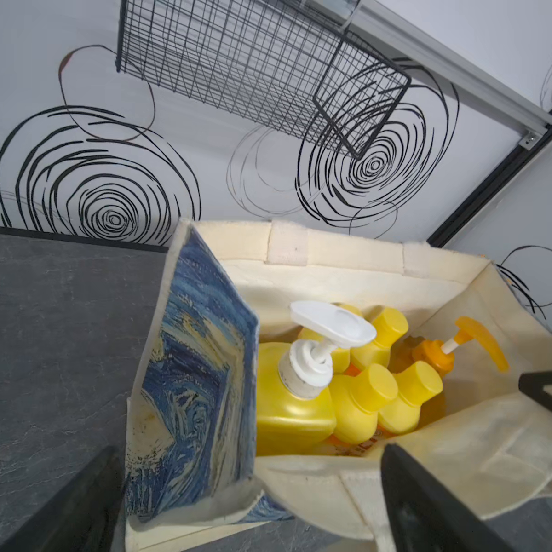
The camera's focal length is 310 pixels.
1. Measure how far the yellow white-pump bottle at (289, 405) is from the gripper's fingertips. [cm]
about 12.9 cm
